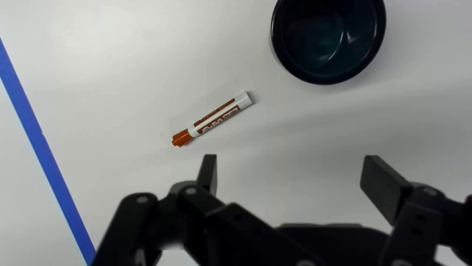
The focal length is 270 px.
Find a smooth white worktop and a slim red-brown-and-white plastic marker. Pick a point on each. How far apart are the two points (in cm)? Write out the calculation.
Smooth white worktop: at (111, 81), depth ≈ 35.8 cm
Slim red-brown-and-white plastic marker: at (212, 118), depth ≈ 35.8 cm
Difference in the image plane ≈ 14.2 cm
Depth difference = 35.8 - 35.8 = 0.0 cm
Total distance = √(difference in the image plane² + depth difference²) = √(14.2² + 0.0²) = 14.2 cm
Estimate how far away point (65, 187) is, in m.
0.40
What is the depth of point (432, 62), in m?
0.34
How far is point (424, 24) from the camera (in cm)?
32.8
